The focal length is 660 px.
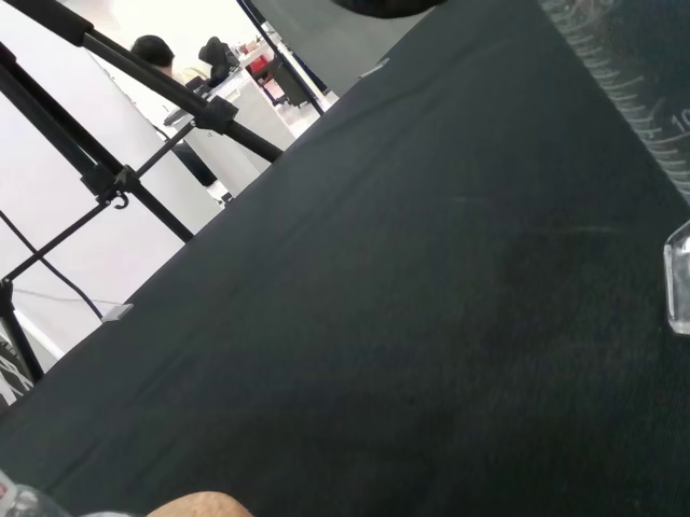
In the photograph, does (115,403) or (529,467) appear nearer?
(529,467)

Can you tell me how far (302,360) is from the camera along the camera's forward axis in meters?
0.28

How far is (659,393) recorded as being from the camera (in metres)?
0.15

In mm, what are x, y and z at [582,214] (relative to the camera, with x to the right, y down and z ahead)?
(82, -16, 231)

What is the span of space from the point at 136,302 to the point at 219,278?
14.8 centimetres

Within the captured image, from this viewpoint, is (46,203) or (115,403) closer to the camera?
(115,403)

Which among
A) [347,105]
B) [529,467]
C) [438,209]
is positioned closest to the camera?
[529,467]

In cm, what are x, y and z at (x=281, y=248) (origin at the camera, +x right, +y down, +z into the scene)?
(-4.4, -0.7, 43.3)

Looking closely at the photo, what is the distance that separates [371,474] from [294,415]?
6.1 centimetres

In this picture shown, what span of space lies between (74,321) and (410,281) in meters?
2.19

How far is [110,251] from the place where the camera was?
7.691ft

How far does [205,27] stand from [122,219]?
17.827ft

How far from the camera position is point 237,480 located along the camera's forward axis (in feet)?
0.76

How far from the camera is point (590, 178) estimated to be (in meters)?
0.25

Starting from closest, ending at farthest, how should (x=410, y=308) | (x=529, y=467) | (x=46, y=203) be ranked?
(x=529, y=467) < (x=410, y=308) < (x=46, y=203)

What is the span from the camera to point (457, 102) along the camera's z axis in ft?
1.47

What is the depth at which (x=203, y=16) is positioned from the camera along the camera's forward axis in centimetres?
721.0

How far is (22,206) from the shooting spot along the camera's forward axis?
212.7cm

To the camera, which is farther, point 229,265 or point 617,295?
point 229,265

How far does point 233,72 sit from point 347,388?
2809 millimetres

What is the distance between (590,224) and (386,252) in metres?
0.11

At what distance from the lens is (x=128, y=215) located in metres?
2.41

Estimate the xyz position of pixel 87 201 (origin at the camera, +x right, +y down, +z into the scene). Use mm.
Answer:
(-890, -198, 2270)
